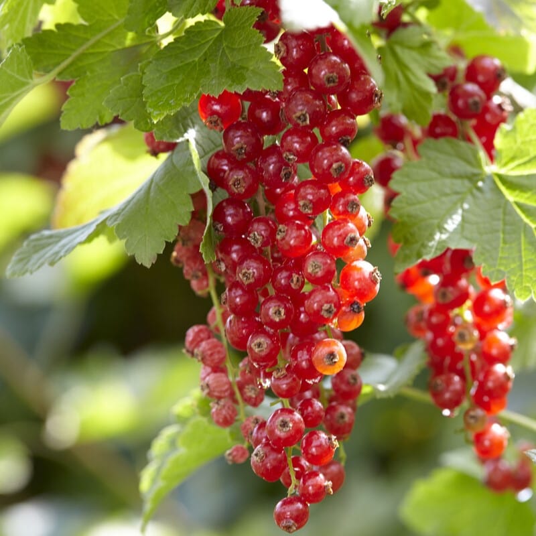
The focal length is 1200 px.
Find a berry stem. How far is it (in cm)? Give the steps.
Location: (224, 341)
Endpoints: (208, 264), (242, 420)
Apparent size = sqrt((242 - 208)^2 + (420 - 264)^2) = 160 px
Physical size: about 3.6 cm
Distance from the camera = focal length * physical size / apparent size = 1200 * 3.6 / 160 = 27.0 cm
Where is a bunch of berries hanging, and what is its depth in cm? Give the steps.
Location: (456, 280)
Endpoints: (443, 72), (486, 484)
Apparent size = sqrt((486 - 443)^2 + (484 - 72)^2) = 414 px
Physical size: about 10.7 cm
Distance from the camera = focal length * physical size / apparent size = 1200 * 10.7 / 414 = 31.0 cm
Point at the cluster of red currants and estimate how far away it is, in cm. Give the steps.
Location: (289, 263)
Endpoints: (264, 2), (281, 524)
Apparent size = sqrt((281 - 264)^2 + (524 - 2)^2) = 522 px
Physical size: about 11.1 cm
Distance from the camera = focal length * physical size / apparent size = 1200 * 11.1 / 522 = 25.5 cm
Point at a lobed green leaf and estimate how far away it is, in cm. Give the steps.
Location: (137, 209)
Endpoints: (8, 275), (219, 145)
Apparent size = sqrt((219 - 8)^2 + (275 - 145)^2) = 248 px
Physical size: about 5.5 cm
Distance from the camera = focal length * physical size / apparent size = 1200 * 5.5 / 248 = 26.6 cm
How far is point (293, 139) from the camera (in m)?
0.252
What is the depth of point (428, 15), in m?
0.322
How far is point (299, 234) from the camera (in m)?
0.250
